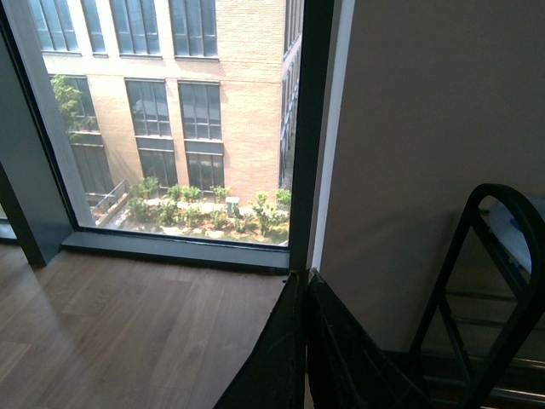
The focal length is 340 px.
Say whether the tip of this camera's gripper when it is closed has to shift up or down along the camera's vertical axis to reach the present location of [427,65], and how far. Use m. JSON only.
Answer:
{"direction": "up", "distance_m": 0.206}

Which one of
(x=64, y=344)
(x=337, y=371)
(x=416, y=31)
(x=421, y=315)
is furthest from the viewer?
(x=64, y=344)

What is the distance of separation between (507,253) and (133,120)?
90.0 cm

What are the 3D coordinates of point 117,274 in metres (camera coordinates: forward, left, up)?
(1.024, 0.470, -0.198)

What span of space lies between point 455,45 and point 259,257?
30.88 inches

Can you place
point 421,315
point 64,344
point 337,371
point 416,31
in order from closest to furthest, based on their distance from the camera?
point 337,371, point 416,31, point 421,315, point 64,344

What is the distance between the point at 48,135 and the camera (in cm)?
99.8

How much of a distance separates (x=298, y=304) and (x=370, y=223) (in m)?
0.51

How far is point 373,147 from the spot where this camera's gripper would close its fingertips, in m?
0.44

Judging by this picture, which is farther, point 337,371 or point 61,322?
point 61,322

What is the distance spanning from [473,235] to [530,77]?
0.23 metres

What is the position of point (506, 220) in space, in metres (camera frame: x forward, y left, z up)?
(0.430, -0.299, -0.014)

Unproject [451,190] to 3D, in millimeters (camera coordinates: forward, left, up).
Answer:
(517, -274, 29)

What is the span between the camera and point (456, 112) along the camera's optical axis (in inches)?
18.06

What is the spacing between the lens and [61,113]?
0.97 metres

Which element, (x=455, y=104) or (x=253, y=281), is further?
(x=253, y=281)

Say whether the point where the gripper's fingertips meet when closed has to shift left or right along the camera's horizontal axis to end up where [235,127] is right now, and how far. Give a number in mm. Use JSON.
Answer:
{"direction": "left", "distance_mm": 103}

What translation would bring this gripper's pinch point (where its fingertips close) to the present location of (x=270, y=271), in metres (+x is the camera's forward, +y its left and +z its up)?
(0.931, 0.015, -0.167)

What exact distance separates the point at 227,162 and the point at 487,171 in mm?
633

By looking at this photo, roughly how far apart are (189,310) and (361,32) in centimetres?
76.6

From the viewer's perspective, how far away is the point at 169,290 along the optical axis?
3.173 ft

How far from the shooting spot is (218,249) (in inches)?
43.43

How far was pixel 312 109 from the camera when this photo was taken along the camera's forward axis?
0.70m

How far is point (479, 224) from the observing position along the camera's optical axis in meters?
0.47

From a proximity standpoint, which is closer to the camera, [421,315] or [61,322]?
[421,315]

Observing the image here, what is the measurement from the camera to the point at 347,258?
61.7 cm

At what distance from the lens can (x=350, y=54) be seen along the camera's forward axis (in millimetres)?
439
